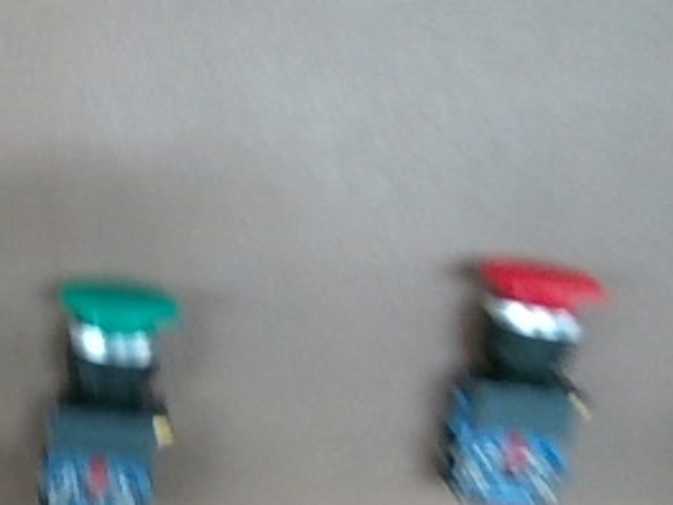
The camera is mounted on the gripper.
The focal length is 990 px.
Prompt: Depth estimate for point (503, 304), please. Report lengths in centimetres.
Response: 32.0 centimetres from the camera.

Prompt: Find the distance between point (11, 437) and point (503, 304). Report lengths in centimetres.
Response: About 16.8 centimetres, straight-line.

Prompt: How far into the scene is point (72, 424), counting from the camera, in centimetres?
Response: Point (72, 424) sits about 29.6 centimetres away.

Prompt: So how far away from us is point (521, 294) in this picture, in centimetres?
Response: It's roughly 31.7 centimetres from the lens.

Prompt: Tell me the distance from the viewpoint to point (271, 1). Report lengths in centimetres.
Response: 31.8 centimetres or so.

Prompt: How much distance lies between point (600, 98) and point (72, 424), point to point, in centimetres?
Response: About 19.9 centimetres apart.

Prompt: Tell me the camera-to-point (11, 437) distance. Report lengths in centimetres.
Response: The camera is 32.0 centimetres from point (11, 437).

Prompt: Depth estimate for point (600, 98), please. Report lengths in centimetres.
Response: 33.9 centimetres.

